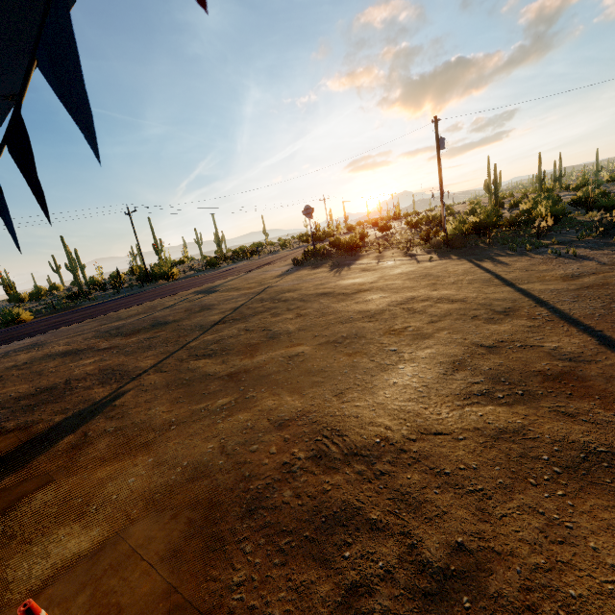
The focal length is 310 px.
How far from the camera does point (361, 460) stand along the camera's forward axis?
157 inches

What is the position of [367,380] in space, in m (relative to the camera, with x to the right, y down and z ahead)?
(1.18, 1.43, 6.04)

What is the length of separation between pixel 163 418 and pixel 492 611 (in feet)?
18.5

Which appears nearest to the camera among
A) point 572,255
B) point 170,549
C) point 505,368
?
point 170,549

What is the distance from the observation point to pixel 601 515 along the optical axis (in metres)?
2.81

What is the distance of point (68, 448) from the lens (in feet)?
18.7

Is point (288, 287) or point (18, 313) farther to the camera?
point (18, 313)

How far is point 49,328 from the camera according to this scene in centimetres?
1691

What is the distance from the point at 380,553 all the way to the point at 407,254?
66.8 ft

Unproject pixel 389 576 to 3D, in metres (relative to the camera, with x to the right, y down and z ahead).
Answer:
(0.71, 2.32, 2.65)

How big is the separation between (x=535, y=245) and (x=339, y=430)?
15817 mm

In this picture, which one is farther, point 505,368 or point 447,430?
point 505,368

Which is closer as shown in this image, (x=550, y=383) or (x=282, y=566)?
(x=282, y=566)

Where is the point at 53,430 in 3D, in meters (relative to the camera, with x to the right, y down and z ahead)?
(-5.35, 2.58, 6.47)

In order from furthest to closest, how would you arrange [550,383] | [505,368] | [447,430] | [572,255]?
[572,255], [505,368], [550,383], [447,430]

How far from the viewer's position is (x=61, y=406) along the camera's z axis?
7.48 metres

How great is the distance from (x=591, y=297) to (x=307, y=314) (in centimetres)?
804

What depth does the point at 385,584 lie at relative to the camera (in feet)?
8.54

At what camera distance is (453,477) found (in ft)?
11.5

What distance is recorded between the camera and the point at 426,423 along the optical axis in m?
4.49

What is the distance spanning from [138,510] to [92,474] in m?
1.54

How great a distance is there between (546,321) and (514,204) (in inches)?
1943

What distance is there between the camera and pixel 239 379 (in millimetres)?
7156
